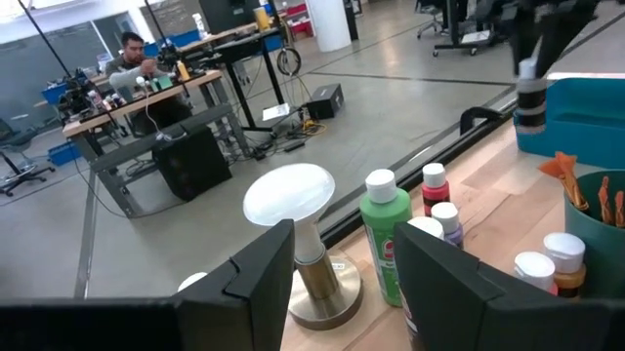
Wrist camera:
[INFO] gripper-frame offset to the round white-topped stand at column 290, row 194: left: 1.4 in / down: 2.5 in / forward: 7.3 in
